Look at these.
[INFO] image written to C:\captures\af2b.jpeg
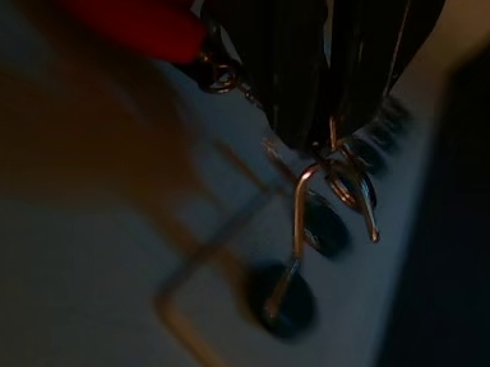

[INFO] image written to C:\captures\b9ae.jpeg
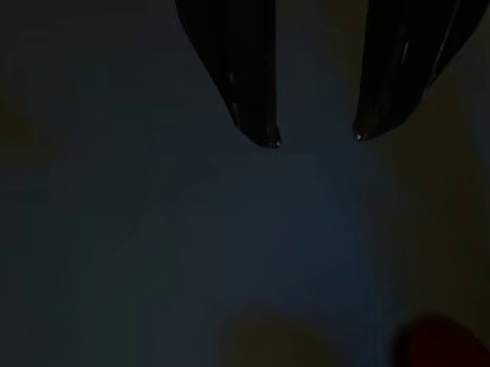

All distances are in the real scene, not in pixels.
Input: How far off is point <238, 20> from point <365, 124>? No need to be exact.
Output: 38 mm
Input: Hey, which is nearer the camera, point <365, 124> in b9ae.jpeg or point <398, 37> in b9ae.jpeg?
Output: Point <398, 37> in b9ae.jpeg
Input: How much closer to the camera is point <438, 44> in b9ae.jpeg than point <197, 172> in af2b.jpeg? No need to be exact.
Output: 26 mm
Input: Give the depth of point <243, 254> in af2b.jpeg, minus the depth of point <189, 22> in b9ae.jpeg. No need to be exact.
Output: 27 mm
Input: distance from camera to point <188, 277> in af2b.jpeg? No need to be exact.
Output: 99 mm
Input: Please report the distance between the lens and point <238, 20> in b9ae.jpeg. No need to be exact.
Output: 76 mm
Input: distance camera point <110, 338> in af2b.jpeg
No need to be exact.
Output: 79 mm
